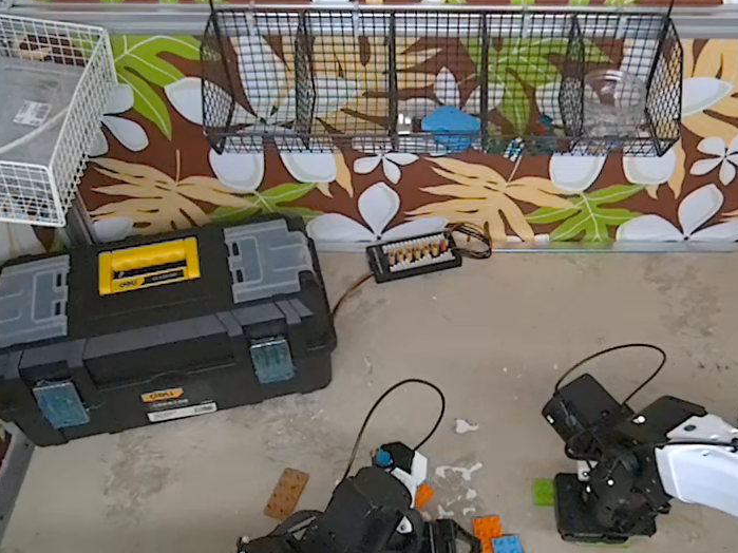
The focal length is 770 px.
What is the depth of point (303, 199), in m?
1.205
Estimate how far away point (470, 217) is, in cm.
123.0
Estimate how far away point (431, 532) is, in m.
0.753
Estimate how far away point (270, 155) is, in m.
1.135
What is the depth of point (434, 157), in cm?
114.4
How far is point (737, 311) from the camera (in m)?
1.162
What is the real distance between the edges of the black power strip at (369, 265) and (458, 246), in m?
0.143
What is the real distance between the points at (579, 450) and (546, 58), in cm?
51.3
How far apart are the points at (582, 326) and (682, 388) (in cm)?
16.4
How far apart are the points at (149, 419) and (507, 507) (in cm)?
47.3
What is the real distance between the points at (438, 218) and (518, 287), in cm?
17.3
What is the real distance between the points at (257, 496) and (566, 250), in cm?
63.1
